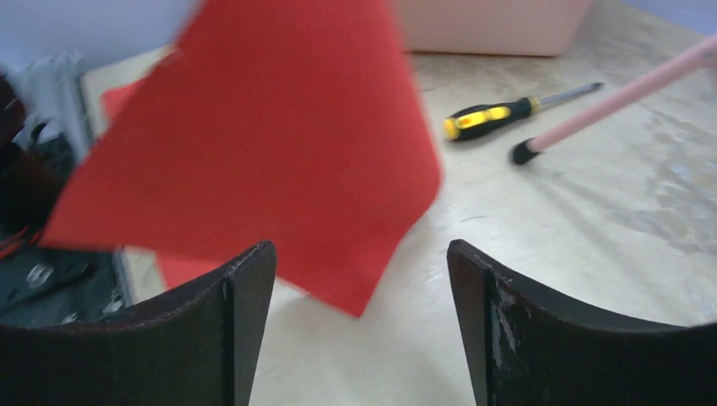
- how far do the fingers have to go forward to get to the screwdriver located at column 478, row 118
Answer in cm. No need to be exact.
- ~21 centimeters
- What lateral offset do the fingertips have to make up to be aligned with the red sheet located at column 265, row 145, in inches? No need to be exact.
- 2 inches to the left
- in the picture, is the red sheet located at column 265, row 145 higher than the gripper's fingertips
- Yep
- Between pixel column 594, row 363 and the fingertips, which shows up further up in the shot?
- The fingertips
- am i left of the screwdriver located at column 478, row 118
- Yep
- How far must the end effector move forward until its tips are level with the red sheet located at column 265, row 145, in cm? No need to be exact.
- ~6 centimeters
